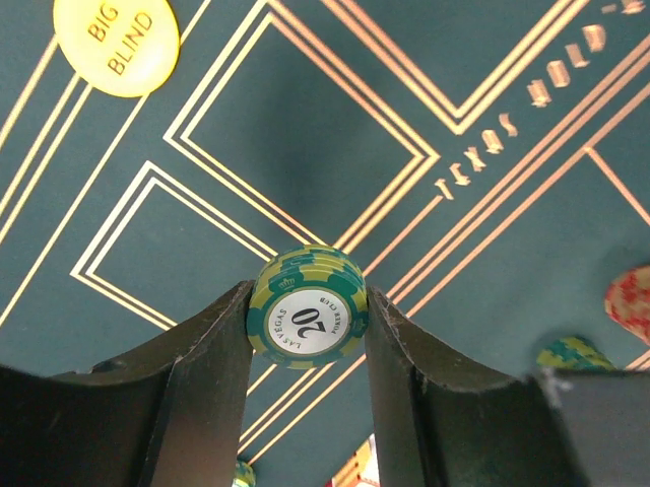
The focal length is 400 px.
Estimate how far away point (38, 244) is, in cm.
20.3
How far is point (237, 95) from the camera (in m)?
0.180
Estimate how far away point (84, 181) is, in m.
0.191
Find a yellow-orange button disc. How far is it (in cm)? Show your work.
Position in the image: (120, 45)
Opposite edges: (62, 48), (179, 48)
Size in the image = 179 − 62 = 117 px
True size ≈ 4.7 cm
Distance = focal length × true size ÷ size in the image = 400 × 4.7 ÷ 117 = 16.1 cm
